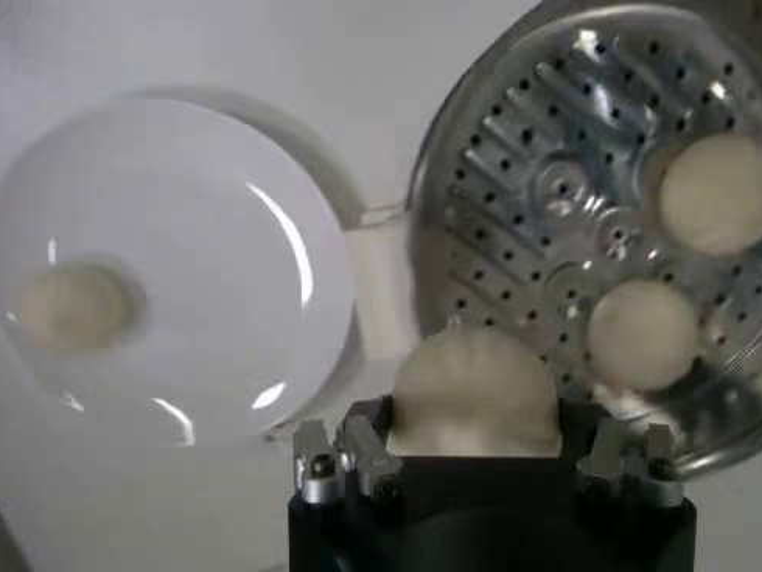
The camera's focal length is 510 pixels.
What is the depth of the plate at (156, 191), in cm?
48.5
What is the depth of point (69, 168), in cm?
43.2
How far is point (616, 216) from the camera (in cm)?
34.5
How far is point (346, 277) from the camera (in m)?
0.456
